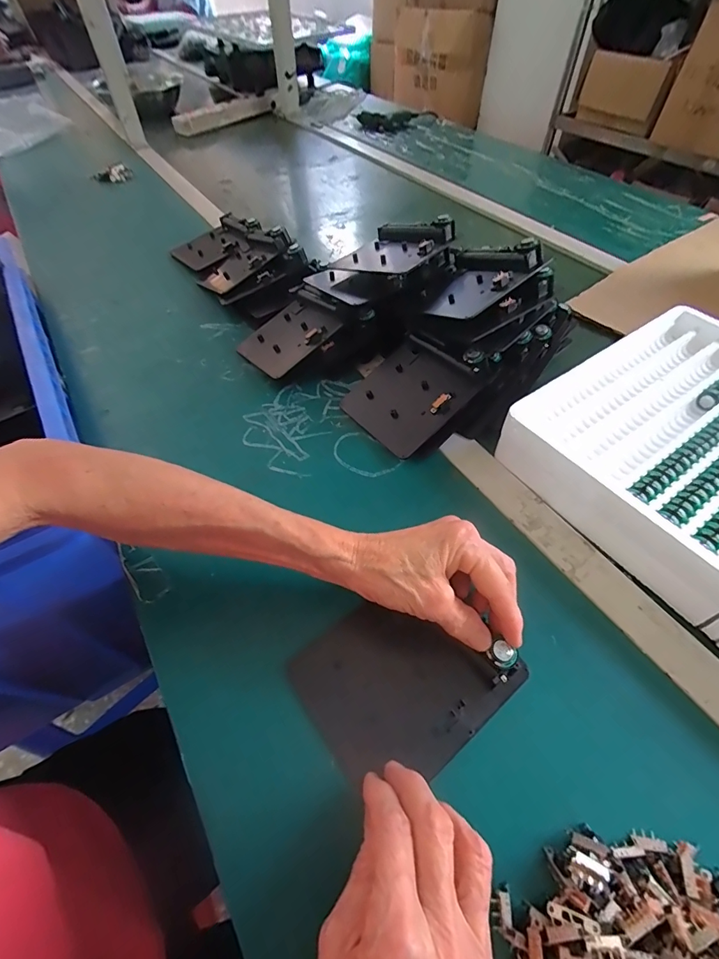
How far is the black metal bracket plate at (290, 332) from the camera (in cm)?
49.2
